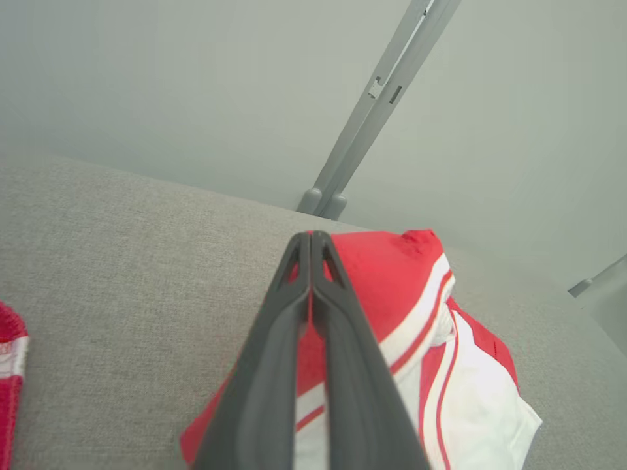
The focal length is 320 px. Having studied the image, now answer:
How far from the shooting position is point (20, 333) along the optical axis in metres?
0.159

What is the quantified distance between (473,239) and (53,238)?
0.940 meters

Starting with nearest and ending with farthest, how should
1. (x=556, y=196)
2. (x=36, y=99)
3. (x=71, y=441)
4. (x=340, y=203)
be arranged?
(x=71, y=441), (x=36, y=99), (x=340, y=203), (x=556, y=196)

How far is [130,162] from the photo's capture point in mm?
594

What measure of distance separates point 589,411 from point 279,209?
43.4 cm

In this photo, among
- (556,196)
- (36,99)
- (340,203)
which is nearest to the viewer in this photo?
(36,99)

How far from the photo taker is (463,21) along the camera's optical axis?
0.531 metres

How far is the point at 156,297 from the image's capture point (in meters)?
0.236

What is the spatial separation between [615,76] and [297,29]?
66.4 centimetres

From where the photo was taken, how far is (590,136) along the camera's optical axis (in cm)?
72.9

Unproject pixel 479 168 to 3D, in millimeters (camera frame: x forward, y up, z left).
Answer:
(748, 155, -387)

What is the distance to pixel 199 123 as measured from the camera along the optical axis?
0.566 meters

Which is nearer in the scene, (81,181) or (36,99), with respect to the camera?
(81,181)

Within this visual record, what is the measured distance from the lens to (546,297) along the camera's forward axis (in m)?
0.539

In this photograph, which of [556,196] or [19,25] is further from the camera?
[556,196]

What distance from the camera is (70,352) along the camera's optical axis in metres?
0.186

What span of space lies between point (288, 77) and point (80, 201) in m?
0.397

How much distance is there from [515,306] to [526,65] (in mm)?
461

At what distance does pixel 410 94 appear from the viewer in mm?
604

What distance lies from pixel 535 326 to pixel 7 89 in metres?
0.885

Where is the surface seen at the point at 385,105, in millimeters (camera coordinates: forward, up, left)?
(612, 252, -140)

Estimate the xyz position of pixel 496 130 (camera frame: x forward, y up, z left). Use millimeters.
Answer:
(685, 225, -394)

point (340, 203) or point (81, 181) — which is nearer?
point (81, 181)
